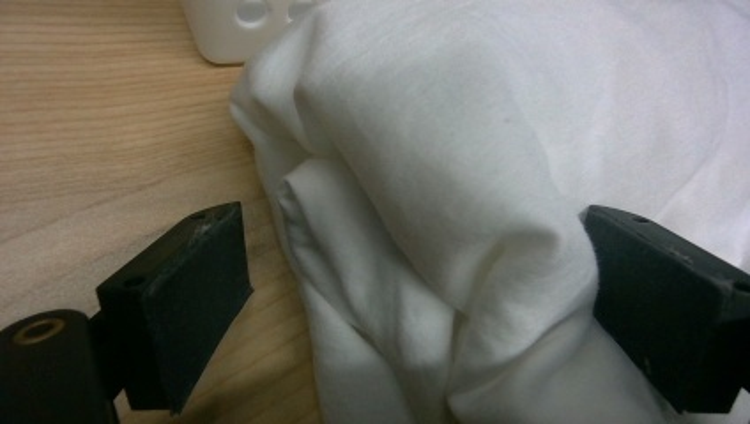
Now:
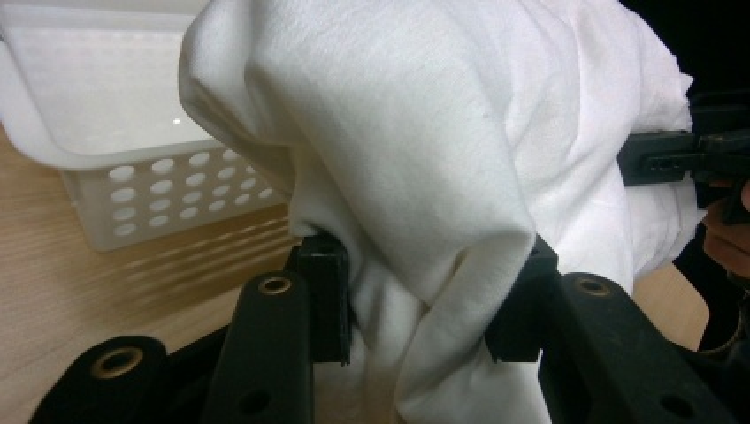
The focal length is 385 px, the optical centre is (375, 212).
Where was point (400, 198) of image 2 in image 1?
moved
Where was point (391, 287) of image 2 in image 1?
moved
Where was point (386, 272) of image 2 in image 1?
moved
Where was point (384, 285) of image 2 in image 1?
moved
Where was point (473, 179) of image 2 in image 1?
moved
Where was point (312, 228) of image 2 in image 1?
moved
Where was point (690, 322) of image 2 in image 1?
out of view
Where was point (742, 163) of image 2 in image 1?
out of view
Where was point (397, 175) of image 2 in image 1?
moved
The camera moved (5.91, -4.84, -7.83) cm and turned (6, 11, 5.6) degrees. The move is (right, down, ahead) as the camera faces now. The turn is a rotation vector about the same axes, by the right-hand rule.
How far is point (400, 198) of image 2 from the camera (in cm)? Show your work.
Same point in image 1: it moved, so can't triangulate
Depth ≈ 7.5 cm
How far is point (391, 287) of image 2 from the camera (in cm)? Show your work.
Same point in image 1: it moved, so can't triangulate
Depth ≈ 8.4 cm
